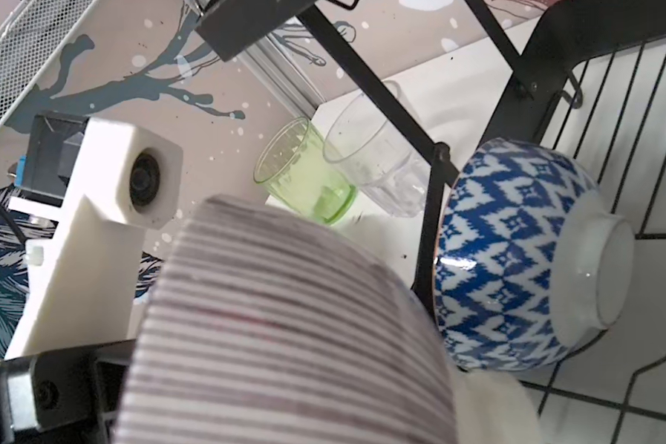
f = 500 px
From the viewpoint of someone looking out from the camera, is the blue-and-white bowl near (535, 247) on their left or right?
[A] right [B] left
Answer:
A
Suppose the image is cut in two down the middle and only the left piece is saved. Is the blue-and-white bowl near (535, 247) in the saved piece?
[A] yes [B] no
Answer:
B
